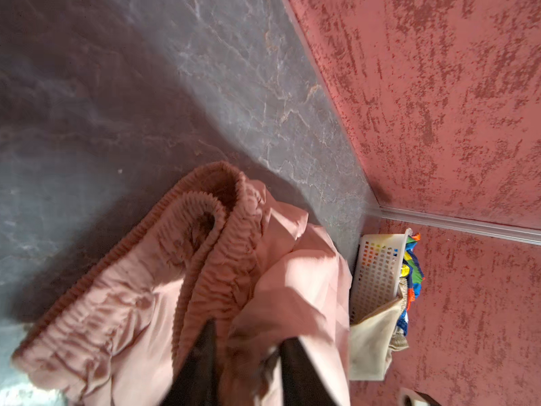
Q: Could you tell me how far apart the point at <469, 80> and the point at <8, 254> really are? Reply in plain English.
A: The direct distance between the point at <469, 80> and the point at <8, 254> works out to 46.4 centimetres.
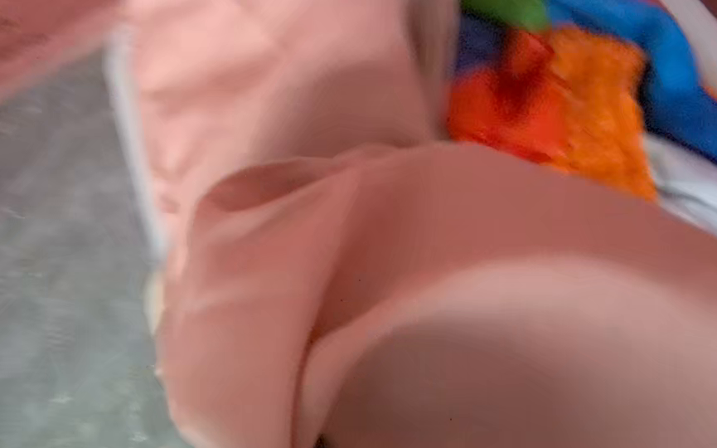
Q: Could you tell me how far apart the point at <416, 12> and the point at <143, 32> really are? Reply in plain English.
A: The direct distance between the point at <416, 12> and the point at <143, 32> works out to 11.3 centimetres.
